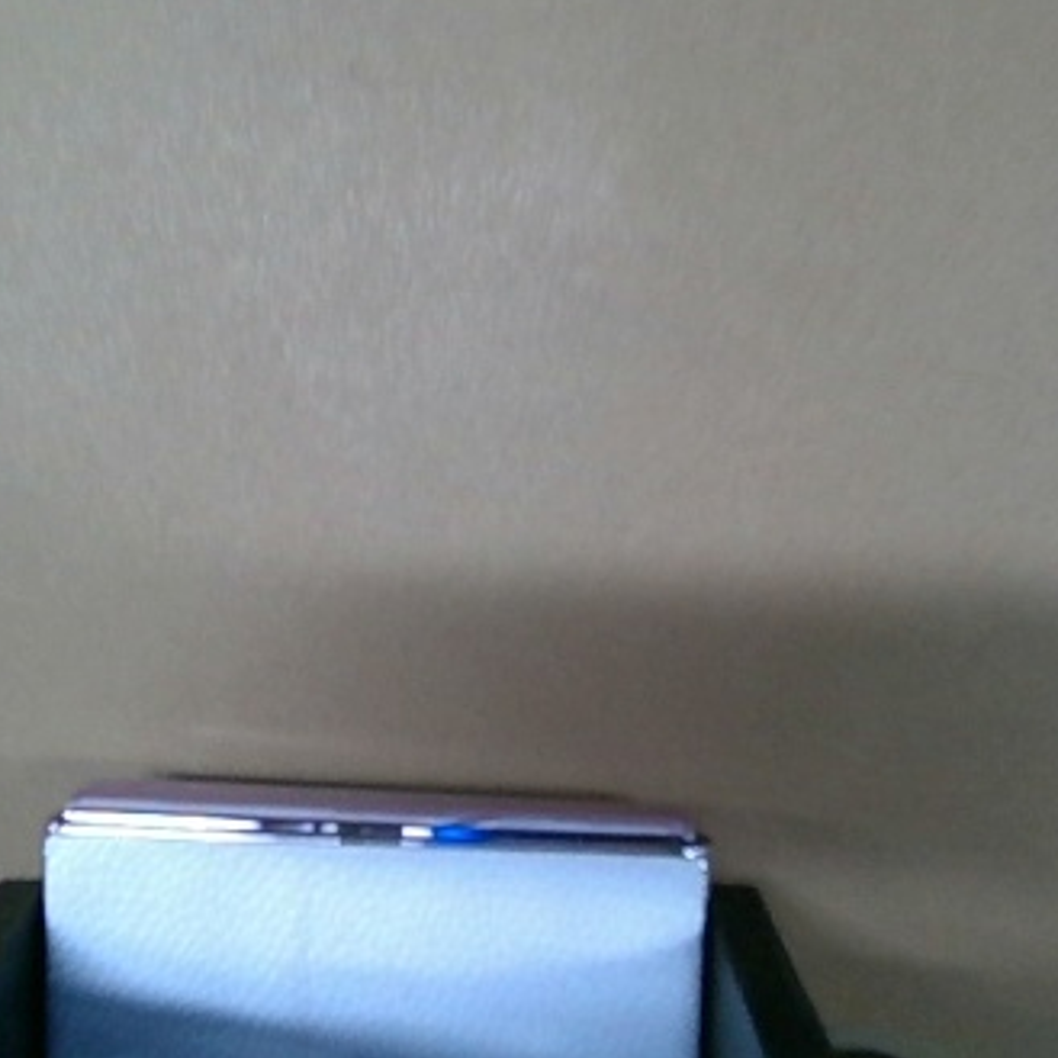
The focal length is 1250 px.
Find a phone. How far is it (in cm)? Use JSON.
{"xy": [374, 1017], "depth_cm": 13.6}
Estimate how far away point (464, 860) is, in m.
0.136
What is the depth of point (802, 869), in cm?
15.1
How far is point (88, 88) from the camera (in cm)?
15.9
